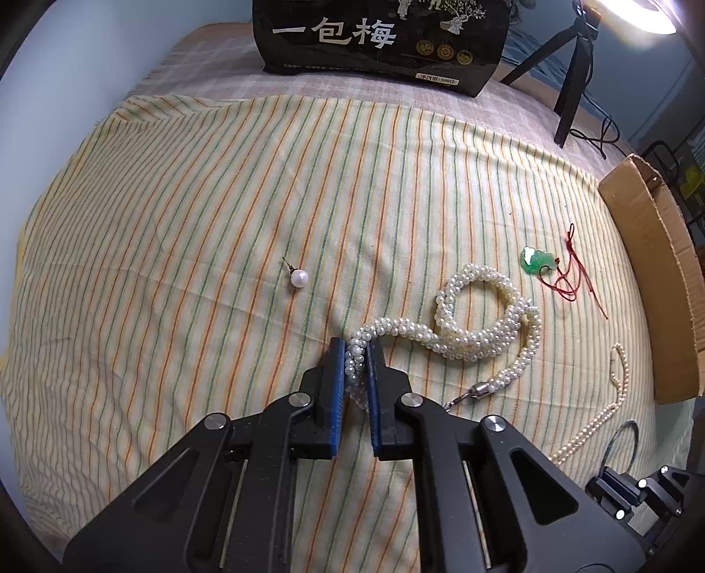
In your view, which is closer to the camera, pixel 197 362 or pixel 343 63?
pixel 197 362

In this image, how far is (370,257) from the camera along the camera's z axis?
0.138m

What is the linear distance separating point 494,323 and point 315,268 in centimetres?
10.0

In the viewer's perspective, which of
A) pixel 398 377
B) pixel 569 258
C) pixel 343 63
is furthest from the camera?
pixel 343 63

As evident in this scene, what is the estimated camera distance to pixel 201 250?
129 millimetres

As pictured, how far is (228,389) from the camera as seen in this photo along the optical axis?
108 mm

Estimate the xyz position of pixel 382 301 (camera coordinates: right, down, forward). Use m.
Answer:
(0.014, 0.011, 0.131)

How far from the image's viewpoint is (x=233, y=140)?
0.519 feet

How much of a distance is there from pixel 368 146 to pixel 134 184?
0.170m

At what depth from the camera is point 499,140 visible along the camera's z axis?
7.45 inches

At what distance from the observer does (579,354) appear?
0.422 feet

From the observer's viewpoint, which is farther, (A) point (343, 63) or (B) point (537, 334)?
(A) point (343, 63)

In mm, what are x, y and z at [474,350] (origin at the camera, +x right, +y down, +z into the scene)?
(59, 35, 120)

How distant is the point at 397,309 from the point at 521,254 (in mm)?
94

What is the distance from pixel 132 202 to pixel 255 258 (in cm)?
10.8

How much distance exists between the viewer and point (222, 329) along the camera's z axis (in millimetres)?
117

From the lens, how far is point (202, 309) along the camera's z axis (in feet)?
0.390

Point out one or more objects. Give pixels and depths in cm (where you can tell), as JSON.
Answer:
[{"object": "thick pearl rope", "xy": [480, 326]}, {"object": "metal clasp", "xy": [477, 389], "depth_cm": 11.9}, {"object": "tripod", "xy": [568, 83]}, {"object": "striped cloth", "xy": [198, 211], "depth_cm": 13.6}]
